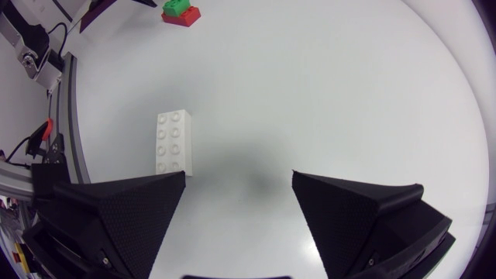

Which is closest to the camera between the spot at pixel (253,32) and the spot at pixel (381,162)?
spot at pixel (381,162)
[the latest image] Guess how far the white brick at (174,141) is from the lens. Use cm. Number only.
16
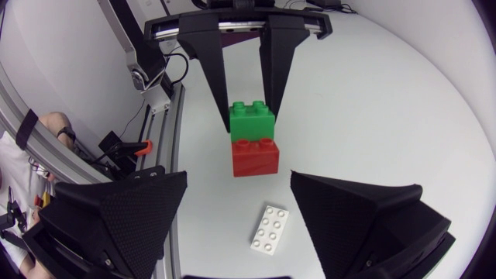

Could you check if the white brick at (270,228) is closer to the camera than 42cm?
yes
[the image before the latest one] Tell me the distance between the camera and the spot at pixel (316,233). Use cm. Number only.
8
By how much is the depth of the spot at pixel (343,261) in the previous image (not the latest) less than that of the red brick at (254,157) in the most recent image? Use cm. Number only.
6
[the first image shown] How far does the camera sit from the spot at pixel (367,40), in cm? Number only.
20
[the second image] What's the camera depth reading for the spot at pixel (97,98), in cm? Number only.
101
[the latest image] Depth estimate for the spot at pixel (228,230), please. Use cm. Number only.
23
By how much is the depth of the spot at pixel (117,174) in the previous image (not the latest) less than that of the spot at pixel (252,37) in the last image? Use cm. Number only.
44
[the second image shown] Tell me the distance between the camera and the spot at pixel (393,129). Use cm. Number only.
25
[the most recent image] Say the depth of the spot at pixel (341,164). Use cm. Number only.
24
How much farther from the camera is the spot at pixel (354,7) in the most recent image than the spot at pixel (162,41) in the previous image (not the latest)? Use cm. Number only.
41
